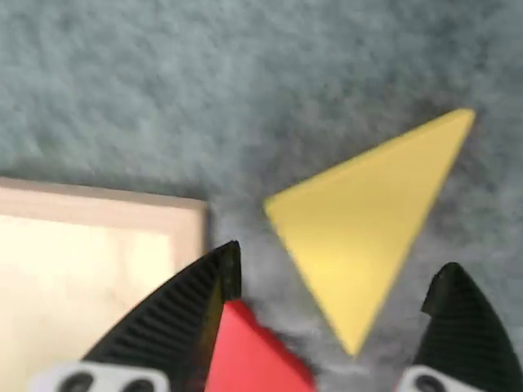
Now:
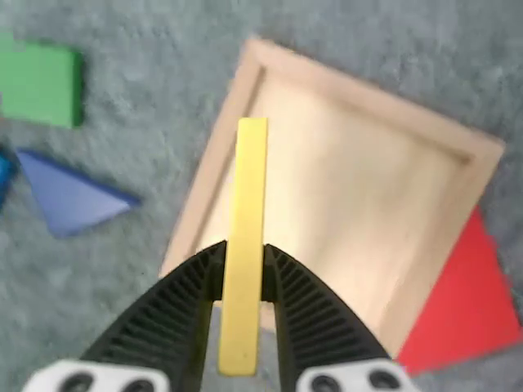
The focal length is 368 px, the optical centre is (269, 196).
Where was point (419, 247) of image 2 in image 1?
hidden
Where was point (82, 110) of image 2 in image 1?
out of view
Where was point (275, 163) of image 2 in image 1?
out of view
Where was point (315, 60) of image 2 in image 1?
out of view
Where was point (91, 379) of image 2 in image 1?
on the gripper
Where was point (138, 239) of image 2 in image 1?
out of view
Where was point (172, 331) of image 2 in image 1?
on the gripper
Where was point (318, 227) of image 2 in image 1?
[45, 332]
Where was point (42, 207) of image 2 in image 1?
out of view
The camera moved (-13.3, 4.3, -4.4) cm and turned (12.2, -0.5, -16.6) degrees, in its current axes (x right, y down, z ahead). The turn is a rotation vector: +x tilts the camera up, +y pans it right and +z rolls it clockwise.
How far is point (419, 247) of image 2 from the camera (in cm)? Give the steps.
In image 1: hidden, so can't triangulate
Estimated depth ≈ 17.9 cm
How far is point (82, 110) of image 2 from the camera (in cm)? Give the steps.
In image 1: out of view, so can't triangulate
Estimated depth ≈ 19.1 cm
